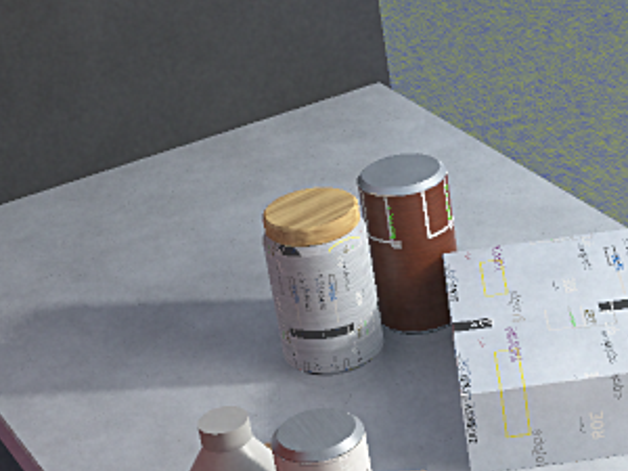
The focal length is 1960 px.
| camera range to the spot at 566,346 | 4.2 ft |
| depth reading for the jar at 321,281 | 4.5 ft |
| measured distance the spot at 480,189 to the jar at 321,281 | 1.1 ft |
